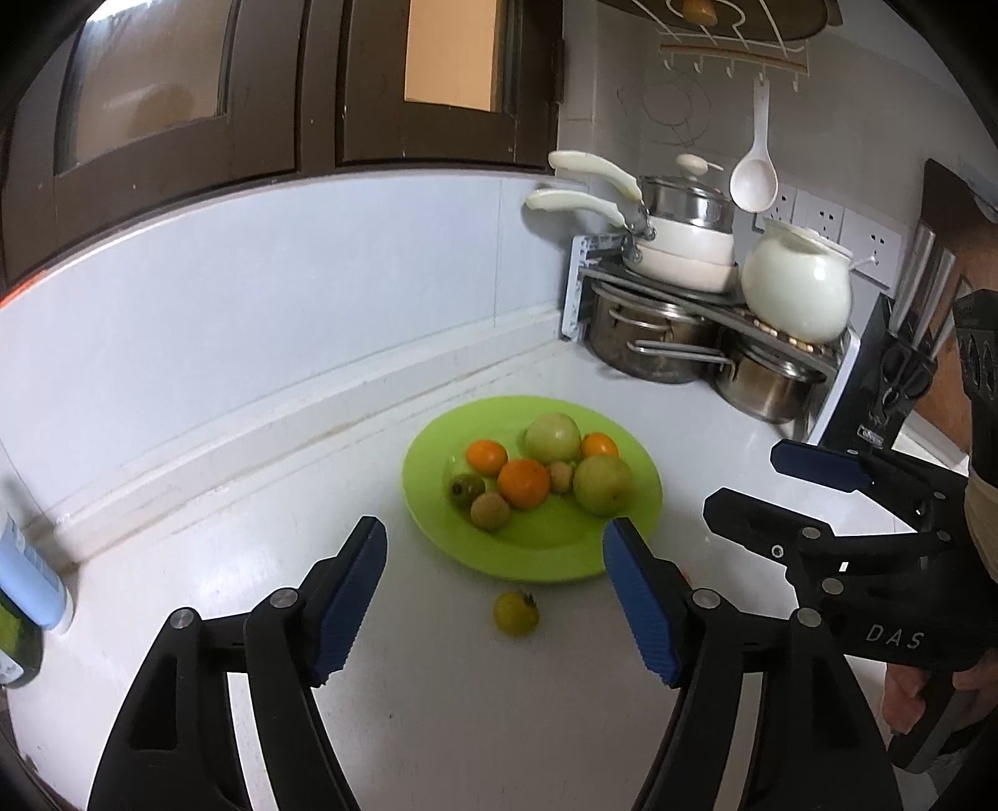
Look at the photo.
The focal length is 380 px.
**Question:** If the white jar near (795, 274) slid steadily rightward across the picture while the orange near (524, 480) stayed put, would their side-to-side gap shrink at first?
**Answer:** no

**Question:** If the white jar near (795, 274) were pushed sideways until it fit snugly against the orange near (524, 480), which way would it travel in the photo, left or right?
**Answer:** left

